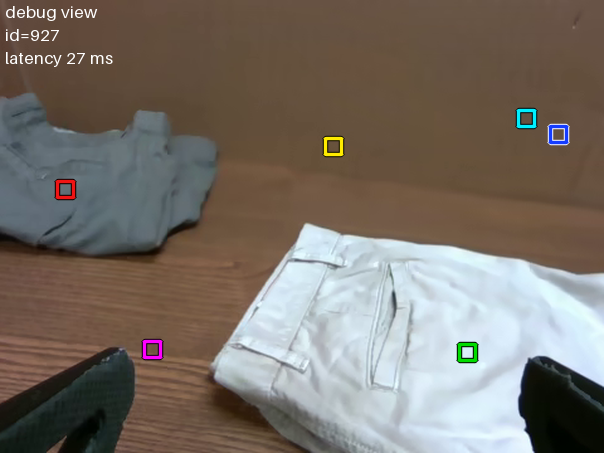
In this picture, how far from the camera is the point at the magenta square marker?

307 millimetres.

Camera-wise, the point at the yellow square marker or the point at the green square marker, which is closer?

The point at the green square marker.

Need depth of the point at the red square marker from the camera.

430 millimetres.

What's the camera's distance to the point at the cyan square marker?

550 millimetres.

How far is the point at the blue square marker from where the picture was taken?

558 millimetres.

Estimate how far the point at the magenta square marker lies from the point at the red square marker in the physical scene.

221 millimetres.

